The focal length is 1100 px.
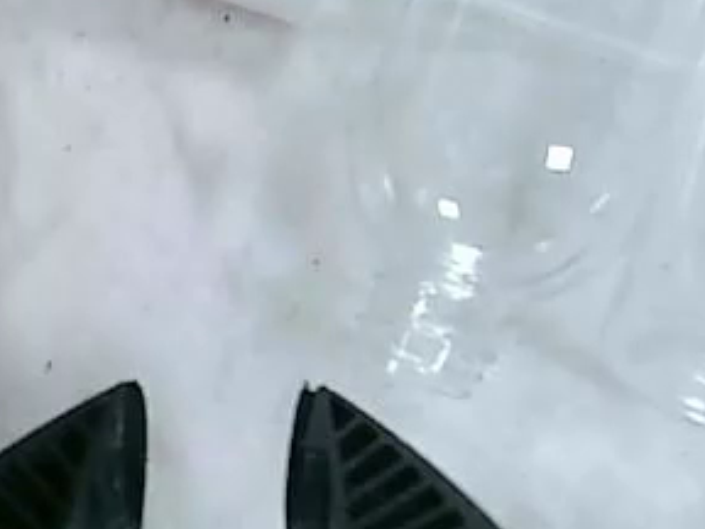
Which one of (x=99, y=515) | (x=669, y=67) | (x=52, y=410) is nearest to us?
(x=99, y=515)

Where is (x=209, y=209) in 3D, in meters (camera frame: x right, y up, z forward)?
(-0.023, 0.009, 0.177)

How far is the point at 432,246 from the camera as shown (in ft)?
0.59

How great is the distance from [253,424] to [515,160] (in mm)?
63

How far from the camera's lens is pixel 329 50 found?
19.0 cm

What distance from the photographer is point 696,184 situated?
19.2cm

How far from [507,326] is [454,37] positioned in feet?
0.17

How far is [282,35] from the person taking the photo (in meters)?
0.19

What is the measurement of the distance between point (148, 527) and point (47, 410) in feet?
0.08

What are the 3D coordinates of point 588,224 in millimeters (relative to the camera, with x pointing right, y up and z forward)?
(38, 6, 186)

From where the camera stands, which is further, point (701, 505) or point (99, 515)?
point (701, 505)

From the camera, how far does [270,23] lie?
0.19 metres

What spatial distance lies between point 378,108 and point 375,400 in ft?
0.16

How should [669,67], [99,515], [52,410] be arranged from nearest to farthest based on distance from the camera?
1. [99,515]
2. [52,410]
3. [669,67]

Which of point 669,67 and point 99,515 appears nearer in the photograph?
point 99,515

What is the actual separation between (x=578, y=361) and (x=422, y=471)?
6.3 cm

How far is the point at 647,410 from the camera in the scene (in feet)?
0.58

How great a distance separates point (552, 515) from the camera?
0.17 metres

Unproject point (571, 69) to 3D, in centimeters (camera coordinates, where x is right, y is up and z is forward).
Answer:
(3.7, 3.3, 19.6)

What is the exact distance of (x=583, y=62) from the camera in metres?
0.20

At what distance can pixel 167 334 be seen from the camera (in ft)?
0.55

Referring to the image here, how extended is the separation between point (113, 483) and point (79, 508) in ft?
0.04
